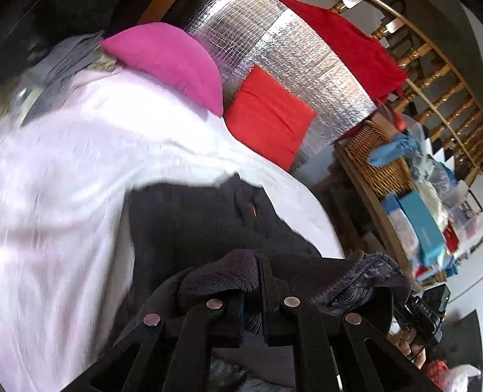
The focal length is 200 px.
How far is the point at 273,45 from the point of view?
0.709 meters

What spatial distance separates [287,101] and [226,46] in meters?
0.387

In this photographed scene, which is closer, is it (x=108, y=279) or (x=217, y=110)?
(x=108, y=279)

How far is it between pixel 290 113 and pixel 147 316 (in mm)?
939

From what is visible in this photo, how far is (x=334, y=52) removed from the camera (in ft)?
2.281

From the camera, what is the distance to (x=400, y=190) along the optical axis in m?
0.713

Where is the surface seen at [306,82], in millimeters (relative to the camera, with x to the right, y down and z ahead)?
(306, -552, 825)

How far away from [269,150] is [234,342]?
2.615 ft

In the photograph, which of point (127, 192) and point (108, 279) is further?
point (127, 192)

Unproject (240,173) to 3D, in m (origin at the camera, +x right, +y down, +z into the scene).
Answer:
(-0.002, -0.062, 0.561)

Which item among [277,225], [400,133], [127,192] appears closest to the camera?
[127,192]

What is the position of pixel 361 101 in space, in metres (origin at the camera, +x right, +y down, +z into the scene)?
(0.621, -0.513, 0.838)

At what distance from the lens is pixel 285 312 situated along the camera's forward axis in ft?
0.224

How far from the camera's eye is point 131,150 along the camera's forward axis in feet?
1.160

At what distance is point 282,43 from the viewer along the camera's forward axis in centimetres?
69.9

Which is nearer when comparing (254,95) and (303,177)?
(254,95)

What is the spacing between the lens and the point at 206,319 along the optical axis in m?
0.064

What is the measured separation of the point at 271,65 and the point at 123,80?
66.2 centimetres

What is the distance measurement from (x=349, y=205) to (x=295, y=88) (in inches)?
29.93

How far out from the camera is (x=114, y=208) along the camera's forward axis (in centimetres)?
25.3

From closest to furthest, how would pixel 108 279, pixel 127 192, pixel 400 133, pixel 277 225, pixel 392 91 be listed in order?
1. pixel 108 279
2. pixel 127 192
3. pixel 277 225
4. pixel 400 133
5. pixel 392 91

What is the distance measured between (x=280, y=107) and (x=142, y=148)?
0.665m

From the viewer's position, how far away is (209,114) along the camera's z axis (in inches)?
21.19
